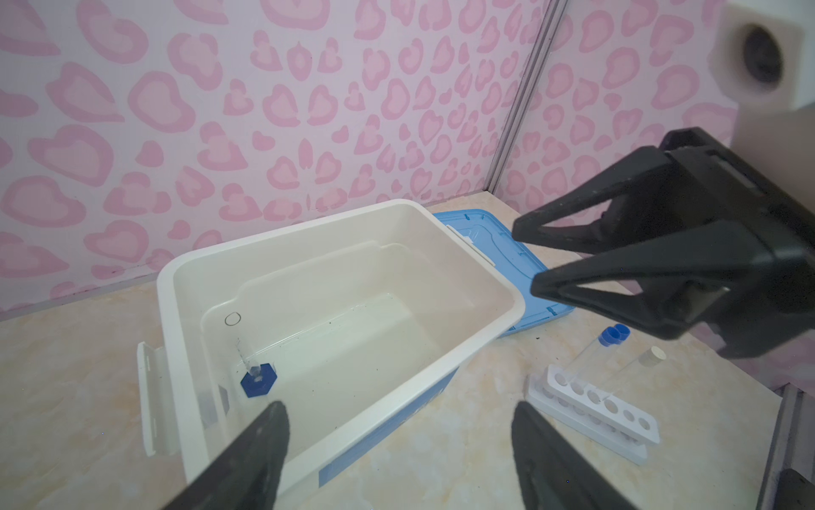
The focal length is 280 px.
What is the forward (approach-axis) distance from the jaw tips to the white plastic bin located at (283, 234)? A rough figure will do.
10 in
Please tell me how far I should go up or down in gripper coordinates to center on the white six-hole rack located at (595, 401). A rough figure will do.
10 in down
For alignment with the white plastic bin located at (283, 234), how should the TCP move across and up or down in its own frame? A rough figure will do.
5 in left and 2 in down
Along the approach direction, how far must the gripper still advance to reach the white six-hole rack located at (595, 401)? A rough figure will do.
8 in
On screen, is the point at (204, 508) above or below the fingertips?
below
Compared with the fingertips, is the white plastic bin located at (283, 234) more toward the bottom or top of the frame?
top
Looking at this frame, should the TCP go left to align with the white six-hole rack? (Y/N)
N
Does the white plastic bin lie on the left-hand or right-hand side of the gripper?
left
